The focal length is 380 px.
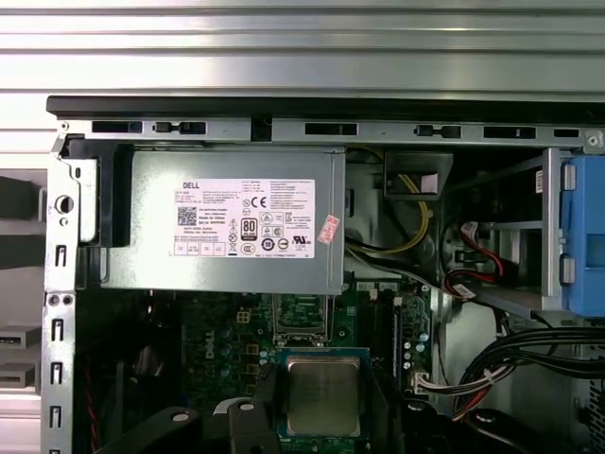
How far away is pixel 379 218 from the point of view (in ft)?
1.160

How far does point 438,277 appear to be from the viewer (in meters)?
0.346

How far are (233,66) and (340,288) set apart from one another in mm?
266

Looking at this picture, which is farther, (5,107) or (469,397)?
(5,107)

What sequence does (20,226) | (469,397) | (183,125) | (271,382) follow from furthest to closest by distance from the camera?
(20,226) > (469,397) > (183,125) > (271,382)

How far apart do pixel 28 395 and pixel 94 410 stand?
235mm

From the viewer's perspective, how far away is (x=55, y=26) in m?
0.369

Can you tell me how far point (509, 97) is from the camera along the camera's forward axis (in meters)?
0.356

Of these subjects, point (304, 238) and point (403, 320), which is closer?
point (304, 238)

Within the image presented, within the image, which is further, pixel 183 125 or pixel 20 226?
pixel 20 226

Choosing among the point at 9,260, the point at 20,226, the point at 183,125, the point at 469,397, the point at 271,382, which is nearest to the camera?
the point at 271,382

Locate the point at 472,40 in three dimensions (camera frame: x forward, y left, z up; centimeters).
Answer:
(35.8, -16.4, 18.5)

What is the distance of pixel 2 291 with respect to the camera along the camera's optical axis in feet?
1.181

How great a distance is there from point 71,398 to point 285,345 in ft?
0.607

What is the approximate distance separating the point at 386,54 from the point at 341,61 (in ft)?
0.143

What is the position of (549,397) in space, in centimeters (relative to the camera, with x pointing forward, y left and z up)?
(35.3, -23.5, -15.9)

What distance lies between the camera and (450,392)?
29.5cm

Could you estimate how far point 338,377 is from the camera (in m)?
0.148

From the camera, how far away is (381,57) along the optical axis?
0.360 m

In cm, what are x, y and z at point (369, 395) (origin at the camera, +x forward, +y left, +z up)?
(14.2, -2.5, -6.3)

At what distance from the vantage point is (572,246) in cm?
19.3

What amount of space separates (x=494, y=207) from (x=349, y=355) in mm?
182

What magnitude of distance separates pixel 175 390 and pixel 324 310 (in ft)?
0.460
